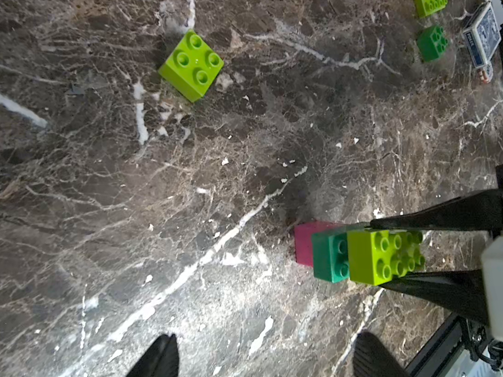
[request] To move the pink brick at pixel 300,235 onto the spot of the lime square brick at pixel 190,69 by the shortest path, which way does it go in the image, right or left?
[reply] Left
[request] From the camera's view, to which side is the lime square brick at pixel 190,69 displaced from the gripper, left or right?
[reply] Left
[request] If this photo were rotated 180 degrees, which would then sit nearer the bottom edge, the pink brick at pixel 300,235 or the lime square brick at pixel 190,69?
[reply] The lime square brick
